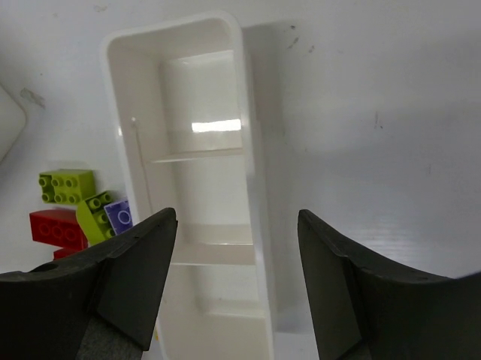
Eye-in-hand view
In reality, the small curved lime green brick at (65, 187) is 3.4 cm wide.
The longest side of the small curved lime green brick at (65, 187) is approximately 5.2 cm.
